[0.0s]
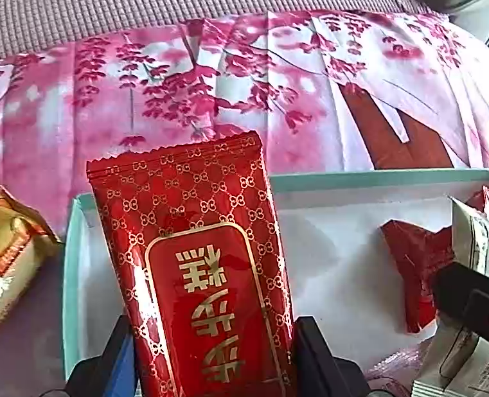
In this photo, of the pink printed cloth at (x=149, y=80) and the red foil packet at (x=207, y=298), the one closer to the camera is the red foil packet.
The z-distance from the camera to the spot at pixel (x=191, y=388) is 10 cm.
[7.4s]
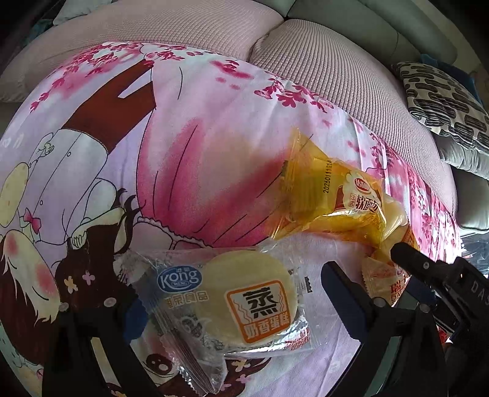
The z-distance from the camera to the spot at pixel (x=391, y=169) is 20 cm.
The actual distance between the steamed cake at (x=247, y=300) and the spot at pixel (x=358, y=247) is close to 12 cm.
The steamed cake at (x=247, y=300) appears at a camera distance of 8 cm.
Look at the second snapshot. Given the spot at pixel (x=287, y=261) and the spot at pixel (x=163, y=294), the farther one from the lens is the spot at pixel (x=287, y=261).
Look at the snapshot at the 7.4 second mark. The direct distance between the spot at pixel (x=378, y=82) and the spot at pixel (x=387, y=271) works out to 41 cm.
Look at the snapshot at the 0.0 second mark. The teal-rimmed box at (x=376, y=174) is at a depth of 23 cm.
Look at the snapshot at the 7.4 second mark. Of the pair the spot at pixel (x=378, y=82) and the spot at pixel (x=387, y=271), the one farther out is the spot at pixel (x=378, y=82).
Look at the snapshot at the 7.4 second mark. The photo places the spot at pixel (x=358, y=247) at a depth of 15 cm.
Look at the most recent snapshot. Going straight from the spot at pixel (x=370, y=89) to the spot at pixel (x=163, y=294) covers 42 cm.
